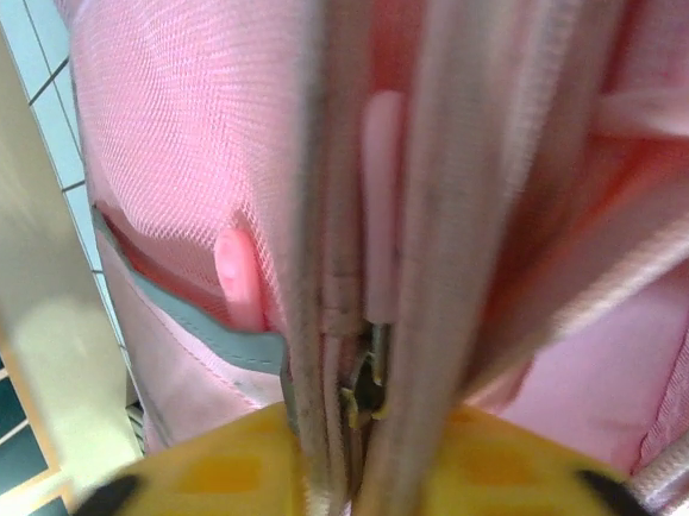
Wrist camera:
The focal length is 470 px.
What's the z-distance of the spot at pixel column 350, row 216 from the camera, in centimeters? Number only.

6.2

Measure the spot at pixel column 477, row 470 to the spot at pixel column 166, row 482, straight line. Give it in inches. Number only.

1.7

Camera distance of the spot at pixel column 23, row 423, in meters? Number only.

0.594

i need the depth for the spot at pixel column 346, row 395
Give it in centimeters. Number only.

6.7

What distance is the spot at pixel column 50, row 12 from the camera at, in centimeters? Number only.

39.8

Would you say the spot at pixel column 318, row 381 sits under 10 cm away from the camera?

Yes

